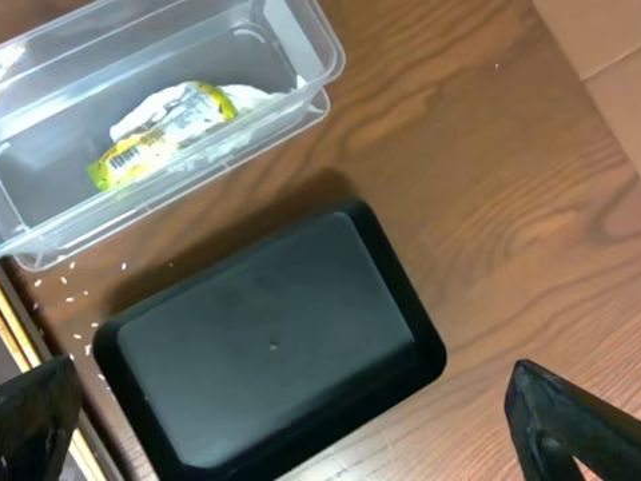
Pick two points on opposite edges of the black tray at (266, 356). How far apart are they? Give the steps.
Real size ~ 28.0 cm
Edge pixels: (133, 429), (409, 283)
Apparent size = sqrt((409 - 133)**2 + (429 - 283)**2) = 312 px
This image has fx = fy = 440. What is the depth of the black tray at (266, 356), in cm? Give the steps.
Distance = focal length * real size / apparent size = 440 * 28.0 / 312 = 39.5 cm
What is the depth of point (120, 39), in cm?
37.6
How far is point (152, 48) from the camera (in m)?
0.411
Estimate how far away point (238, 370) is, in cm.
40.2
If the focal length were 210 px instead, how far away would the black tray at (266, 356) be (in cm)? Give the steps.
Distance = focal length * real size / apparent size = 210 * 28.0 / 312 = 18.8 cm
